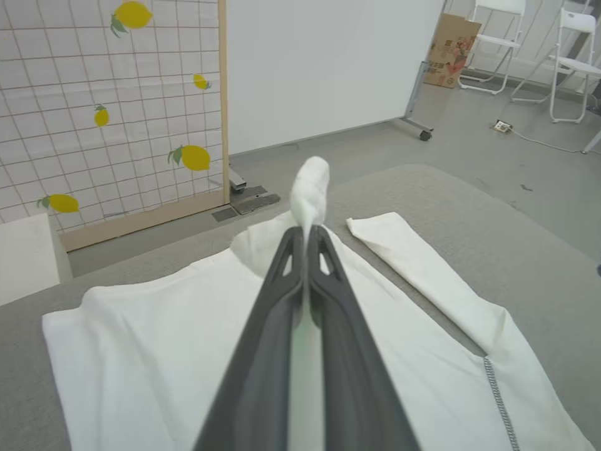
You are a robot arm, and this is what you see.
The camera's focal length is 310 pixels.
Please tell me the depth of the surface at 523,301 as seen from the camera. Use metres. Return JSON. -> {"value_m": 0.412}
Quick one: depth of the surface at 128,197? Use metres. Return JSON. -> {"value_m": 0.814}
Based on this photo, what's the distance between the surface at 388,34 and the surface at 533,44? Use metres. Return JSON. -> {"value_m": 2.573}
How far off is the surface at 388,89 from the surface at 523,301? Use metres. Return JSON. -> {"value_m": 1.310}
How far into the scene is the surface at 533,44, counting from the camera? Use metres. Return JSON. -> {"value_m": 2.792}
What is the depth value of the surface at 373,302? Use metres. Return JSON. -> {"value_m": 0.370}
